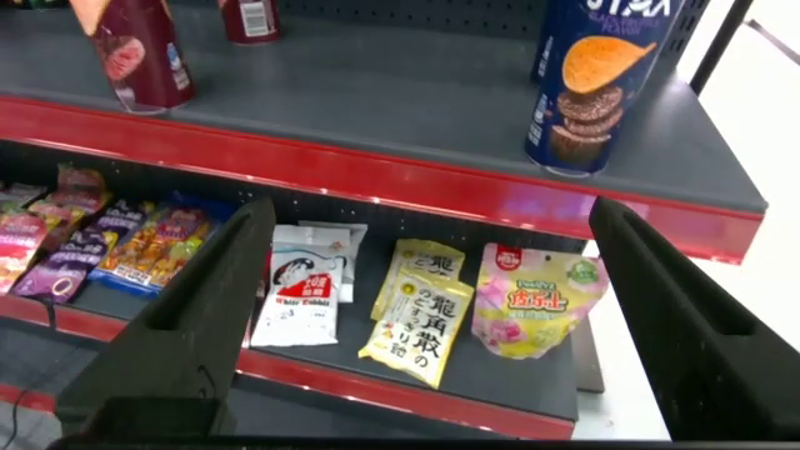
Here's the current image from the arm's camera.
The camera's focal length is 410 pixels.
Does the white packet seen at (295, 323) fit in 7 in of space side to side?
=> Yes.
How broad is the yellow packet seen at (415, 331)? Use inches. Roughly is fine.
=> 5 in.
Could you figure out which of the white packet seen at (295, 323) and the blue can seen at (606, 33) is farther away?
=> The white packet.
In the real world, how long is the white packet seen at (295, 323)? Use inches. Roughly is fine.
=> 8 in.
The white packet seen at (295, 323) is how far from the yellow packet seen at (415, 331)? Use inches. Roughly is fine.
=> 8 in.
